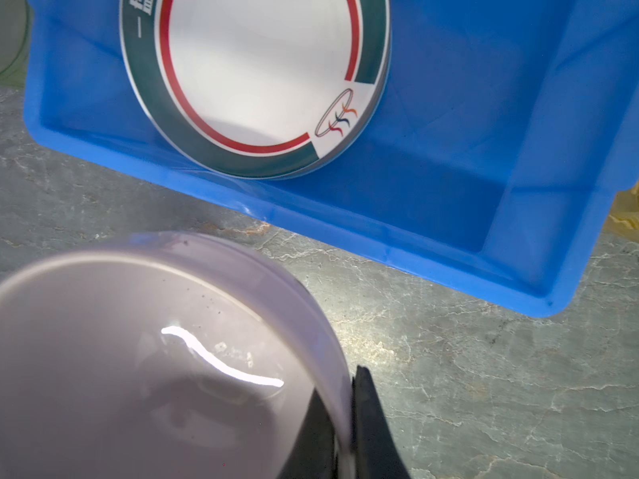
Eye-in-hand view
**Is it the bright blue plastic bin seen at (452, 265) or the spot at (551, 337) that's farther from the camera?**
the spot at (551, 337)

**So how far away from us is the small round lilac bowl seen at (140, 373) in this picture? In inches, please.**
4.6 inches

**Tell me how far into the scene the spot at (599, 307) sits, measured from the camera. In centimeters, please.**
22.7 centimeters

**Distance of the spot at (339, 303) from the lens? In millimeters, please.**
274 millimeters

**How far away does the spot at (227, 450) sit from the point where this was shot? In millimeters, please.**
119 millimeters

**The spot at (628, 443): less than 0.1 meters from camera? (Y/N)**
N

